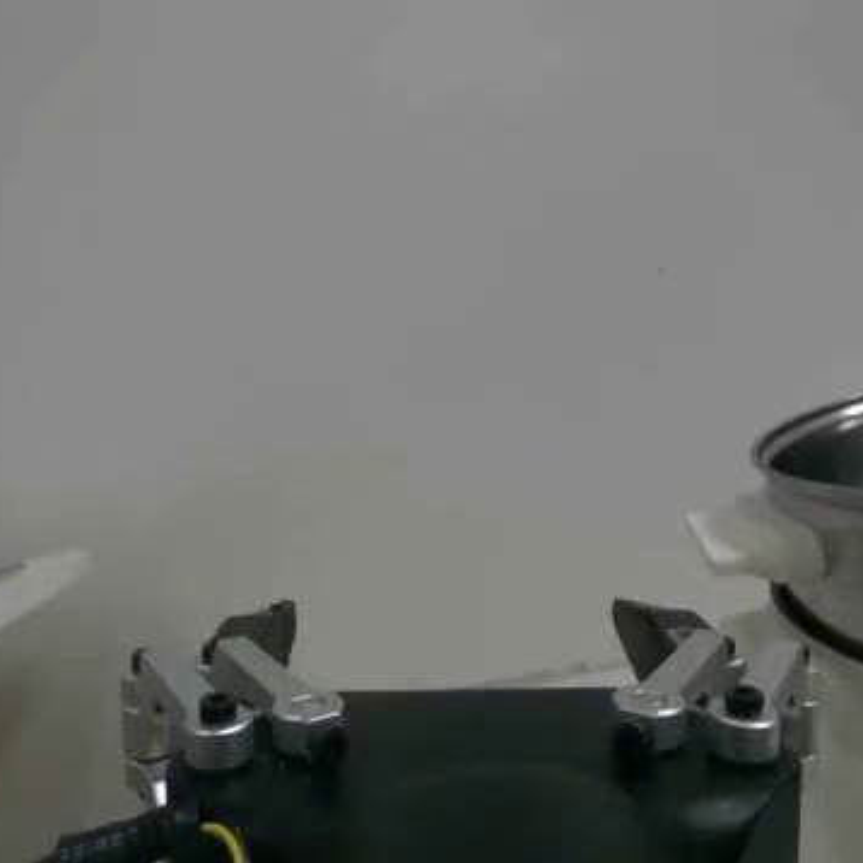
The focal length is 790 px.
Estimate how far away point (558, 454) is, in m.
0.684
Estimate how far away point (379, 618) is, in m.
0.716
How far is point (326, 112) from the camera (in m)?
0.673
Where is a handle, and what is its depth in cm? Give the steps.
Pixel: (753, 541)
Endpoints: (695, 538), (818, 538)
Size in the image = 818 - 695 = 123 px
True size ≈ 5.4 cm
Depth = focal length · true size / size in the image = 790 · 5.4 / 123 = 34.7 cm
